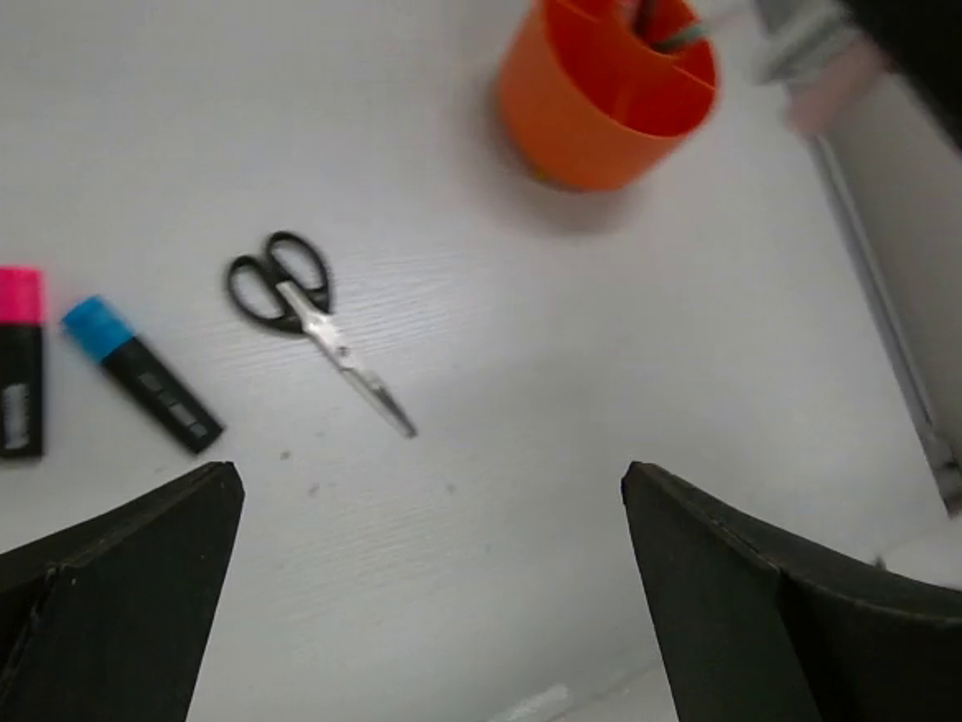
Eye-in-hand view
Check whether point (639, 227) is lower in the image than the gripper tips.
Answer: Nope.
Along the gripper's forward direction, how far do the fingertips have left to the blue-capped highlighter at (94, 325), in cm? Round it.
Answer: 18cm.
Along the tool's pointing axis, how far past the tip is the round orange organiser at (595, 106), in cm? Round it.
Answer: 36cm.
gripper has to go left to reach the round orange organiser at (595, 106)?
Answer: Nope.
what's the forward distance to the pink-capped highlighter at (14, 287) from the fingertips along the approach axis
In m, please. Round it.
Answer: 0.18m.
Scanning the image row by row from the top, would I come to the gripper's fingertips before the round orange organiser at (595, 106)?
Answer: Nope.
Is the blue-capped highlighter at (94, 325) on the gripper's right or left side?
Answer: Left.
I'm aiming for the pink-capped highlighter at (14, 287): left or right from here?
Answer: Left.
